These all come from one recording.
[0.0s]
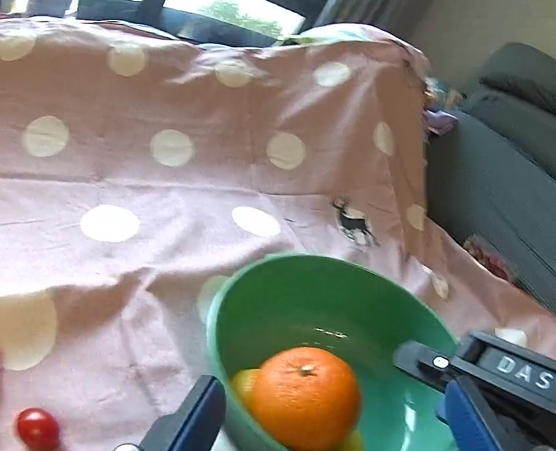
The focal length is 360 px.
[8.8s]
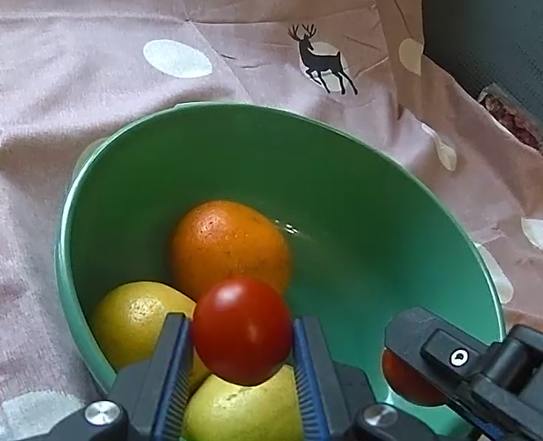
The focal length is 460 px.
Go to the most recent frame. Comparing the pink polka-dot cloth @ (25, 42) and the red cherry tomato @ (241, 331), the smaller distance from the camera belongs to the red cherry tomato.
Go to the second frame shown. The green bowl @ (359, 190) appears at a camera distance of 0.26 m.
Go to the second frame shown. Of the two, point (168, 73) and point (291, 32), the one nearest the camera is point (168, 73).
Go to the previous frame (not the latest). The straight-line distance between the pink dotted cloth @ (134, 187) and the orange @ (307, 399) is 0.37 m.
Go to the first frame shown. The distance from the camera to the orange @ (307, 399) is 0.16 m.
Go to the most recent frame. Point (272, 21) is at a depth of 0.50 m.
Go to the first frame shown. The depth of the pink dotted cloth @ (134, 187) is 0.45 m.
